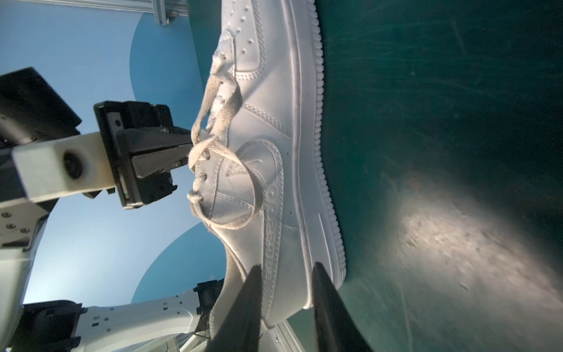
Seen from the camera, the surface at (358, 288) lies at a depth of 6.4 in.
The depth of the surface at (391, 276) is 5.1 in.
The distance from the camera to the surface at (302, 268) comes out to 5.9 in.
The distance from the surface at (195, 148) to the surface at (391, 276) is 6.1 in.
